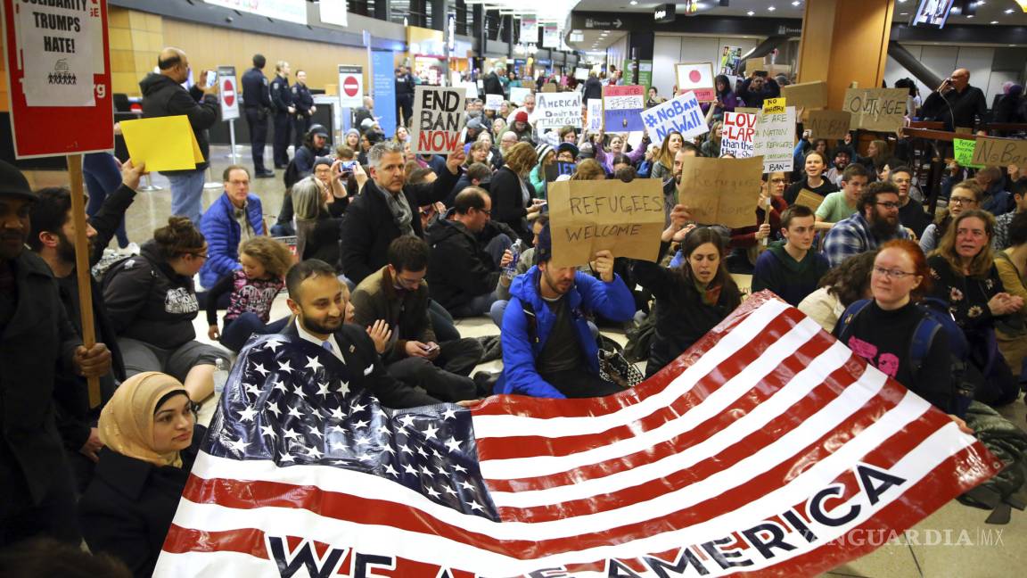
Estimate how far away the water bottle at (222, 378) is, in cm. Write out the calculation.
Endpoints: (224, 358), (218, 392)
Real size ≈ 22.7 cm
Size in the image = √((224 − 218)² + (392 − 358)²) = 35 px
Focal length ≈ 780 px
Depth = focal length × real size ÷ size in the image = 780 × 22.7 ÷ 35 = 505.9 cm
